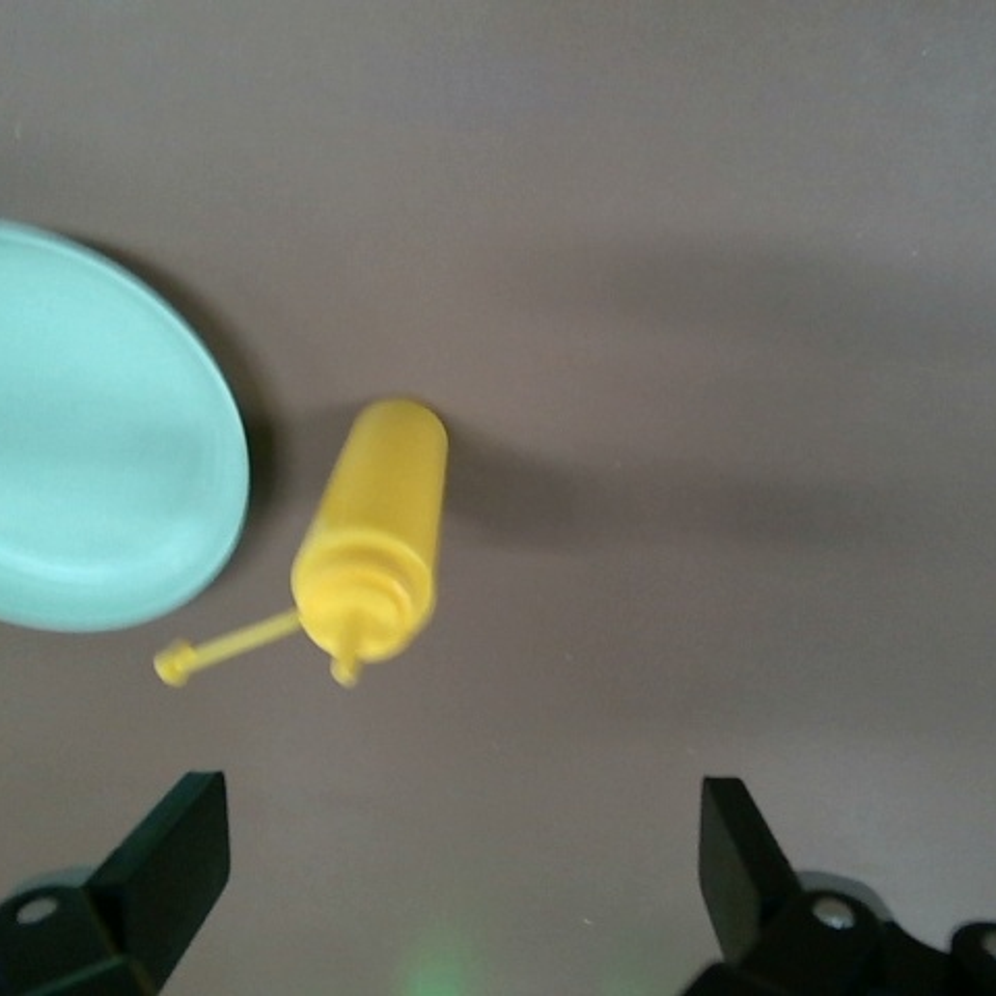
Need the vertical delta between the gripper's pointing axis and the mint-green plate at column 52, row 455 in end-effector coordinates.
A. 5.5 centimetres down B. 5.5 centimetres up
B
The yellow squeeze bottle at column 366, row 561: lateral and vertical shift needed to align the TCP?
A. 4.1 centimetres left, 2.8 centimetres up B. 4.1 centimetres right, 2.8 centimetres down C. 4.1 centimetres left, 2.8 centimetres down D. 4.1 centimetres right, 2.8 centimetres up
A
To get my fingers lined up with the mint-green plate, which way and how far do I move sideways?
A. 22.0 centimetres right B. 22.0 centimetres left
B
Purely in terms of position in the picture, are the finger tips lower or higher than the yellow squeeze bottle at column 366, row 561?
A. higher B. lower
B
